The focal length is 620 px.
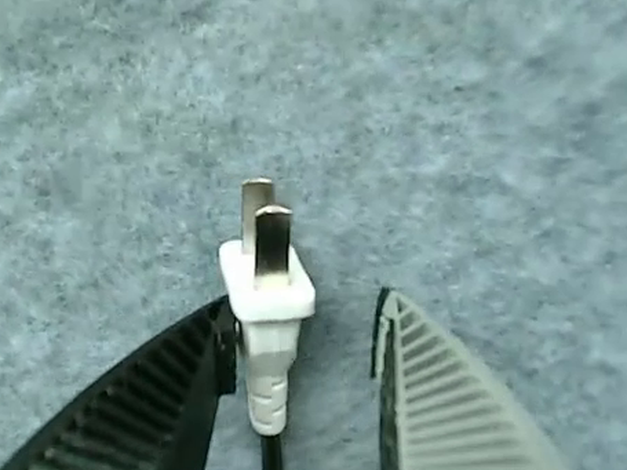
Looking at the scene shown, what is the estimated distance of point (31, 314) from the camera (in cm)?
13.3

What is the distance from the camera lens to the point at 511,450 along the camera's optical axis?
0.287ft

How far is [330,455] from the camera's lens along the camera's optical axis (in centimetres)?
13.7

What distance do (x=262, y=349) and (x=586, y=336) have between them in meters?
0.063

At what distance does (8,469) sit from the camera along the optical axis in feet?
0.261

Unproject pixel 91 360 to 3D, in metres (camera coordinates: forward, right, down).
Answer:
(0.135, -0.049, 0.028)

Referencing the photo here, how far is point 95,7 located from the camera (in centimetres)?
11.3

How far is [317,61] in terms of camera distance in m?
0.113

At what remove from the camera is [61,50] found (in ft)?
0.381

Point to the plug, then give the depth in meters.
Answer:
(268, 288), 0.109 meters

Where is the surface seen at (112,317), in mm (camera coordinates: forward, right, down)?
(132, -43, 18)

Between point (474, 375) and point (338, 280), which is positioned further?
point (338, 280)

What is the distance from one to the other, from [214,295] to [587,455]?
0.083 m

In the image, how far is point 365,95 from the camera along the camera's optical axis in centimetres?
11.4

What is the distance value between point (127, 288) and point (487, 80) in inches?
3.21

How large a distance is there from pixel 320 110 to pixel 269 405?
0.058m
